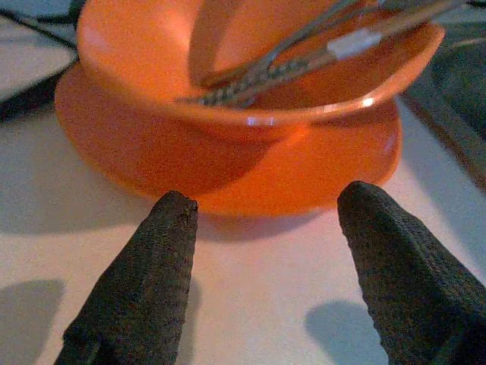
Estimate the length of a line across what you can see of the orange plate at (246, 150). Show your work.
Real size ≈ 18.0 cm
Edge pixels: (64, 129), (394, 168)
Size in pixels = √((394 - 64)² + (168 - 129)²) = 332 px
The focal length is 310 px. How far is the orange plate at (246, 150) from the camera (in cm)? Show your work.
Depth = focal length × real size / size in pixels = 310 × 18.0 / 332 = 16.8 cm
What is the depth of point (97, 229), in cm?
15.1
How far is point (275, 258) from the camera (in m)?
0.14
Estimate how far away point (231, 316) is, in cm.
12.5
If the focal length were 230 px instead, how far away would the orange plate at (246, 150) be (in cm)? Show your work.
Depth = focal length × real size / size in pixels = 230 × 18.0 / 332 = 12.5 cm
